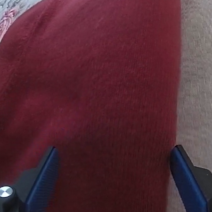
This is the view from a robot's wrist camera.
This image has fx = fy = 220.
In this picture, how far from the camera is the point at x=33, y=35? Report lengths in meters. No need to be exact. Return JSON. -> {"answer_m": 0.22}
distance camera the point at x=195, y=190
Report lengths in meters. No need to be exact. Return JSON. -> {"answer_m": 0.08}
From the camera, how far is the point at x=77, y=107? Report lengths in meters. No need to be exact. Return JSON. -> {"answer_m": 0.15}
